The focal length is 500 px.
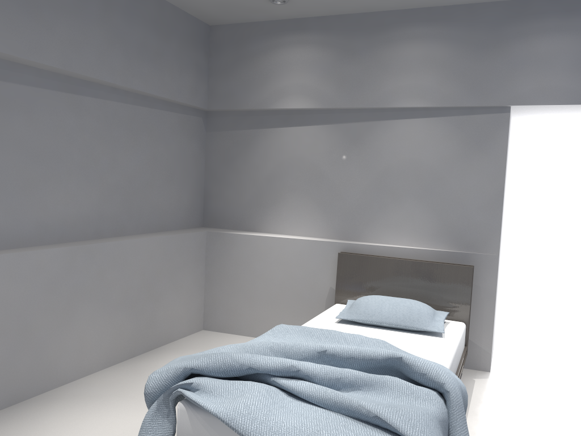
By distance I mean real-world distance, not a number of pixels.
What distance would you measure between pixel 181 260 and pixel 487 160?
8.36ft

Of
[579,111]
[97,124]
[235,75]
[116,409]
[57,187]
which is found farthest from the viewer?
[235,75]

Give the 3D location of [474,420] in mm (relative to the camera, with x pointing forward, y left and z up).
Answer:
(3025, -1107, -1216)

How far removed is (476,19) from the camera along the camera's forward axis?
3713mm

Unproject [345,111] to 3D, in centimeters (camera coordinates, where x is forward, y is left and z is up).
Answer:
(420, -46, 89)

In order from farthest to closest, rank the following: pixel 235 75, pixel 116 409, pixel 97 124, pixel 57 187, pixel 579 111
1. pixel 235 75
2. pixel 579 111
3. pixel 97 124
4. pixel 57 187
5. pixel 116 409

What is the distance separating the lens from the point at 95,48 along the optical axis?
10.9ft

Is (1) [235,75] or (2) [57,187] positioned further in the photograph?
(1) [235,75]

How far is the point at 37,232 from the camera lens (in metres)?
3.16

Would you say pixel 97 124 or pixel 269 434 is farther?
pixel 97 124

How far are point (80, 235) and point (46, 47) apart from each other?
1233mm

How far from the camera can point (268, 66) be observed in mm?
4365

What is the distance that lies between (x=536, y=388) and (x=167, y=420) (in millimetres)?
2676

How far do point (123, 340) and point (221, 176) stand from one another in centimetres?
175

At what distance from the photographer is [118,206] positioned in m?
3.79

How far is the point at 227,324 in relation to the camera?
448cm

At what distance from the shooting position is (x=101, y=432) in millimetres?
2687

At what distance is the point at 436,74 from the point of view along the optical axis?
384 cm

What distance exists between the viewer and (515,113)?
158 inches

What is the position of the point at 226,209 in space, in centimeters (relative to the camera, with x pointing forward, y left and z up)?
(472, 60, 8)

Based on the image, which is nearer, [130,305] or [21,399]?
[21,399]

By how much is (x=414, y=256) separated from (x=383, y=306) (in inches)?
26.5

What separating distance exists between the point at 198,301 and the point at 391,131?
7.27 ft
